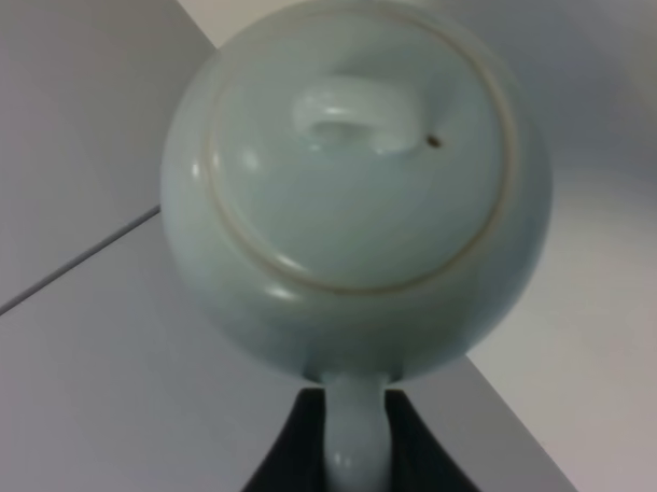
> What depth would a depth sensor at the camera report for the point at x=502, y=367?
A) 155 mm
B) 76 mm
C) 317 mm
C) 317 mm
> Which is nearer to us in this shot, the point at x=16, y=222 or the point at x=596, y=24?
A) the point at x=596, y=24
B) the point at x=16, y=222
A) the point at x=596, y=24
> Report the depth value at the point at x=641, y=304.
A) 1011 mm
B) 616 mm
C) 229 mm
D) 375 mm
C) 229 mm
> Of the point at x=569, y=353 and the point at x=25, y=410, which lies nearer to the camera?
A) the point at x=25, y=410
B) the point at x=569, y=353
B) the point at x=569, y=353
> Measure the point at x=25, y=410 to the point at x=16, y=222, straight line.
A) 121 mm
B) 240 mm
A) 121 mm
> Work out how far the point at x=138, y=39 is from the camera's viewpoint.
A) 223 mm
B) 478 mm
B) 478 mm
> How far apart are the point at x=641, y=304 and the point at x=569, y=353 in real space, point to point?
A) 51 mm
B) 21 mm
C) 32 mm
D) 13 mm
A) 51 mm
